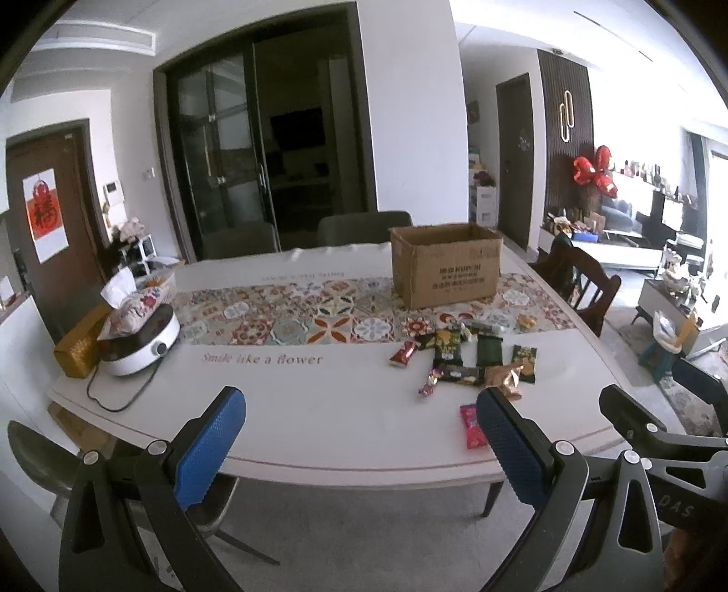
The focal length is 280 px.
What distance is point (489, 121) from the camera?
9.790ft

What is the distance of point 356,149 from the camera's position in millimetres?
1576

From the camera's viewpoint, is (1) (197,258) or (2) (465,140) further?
(1) (197,258)

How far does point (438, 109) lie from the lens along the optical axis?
4.296 feet

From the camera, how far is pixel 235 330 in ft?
2.008

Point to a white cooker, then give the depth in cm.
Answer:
(139,340), 49.2 cm

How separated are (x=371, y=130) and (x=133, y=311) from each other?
1517 millimetres

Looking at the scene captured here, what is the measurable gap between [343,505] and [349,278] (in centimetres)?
80.2

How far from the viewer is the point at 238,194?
5.745 feet

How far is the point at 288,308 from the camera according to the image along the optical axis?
67.2cm

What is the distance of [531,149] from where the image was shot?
7.324ft

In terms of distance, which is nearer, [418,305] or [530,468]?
[530,468]

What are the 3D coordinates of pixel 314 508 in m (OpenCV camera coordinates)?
(-0.169, 0.728, 0.827)

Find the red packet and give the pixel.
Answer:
(470, 425)

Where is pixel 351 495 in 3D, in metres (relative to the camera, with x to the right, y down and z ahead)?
(-0.034, 0.684, 0.869)

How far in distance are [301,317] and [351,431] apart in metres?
0.331

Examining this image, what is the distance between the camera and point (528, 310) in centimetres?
57.0

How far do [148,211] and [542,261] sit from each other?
257.6 cm

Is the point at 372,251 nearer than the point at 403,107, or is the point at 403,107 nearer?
the point at 372,251

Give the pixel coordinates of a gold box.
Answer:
(79, 344)
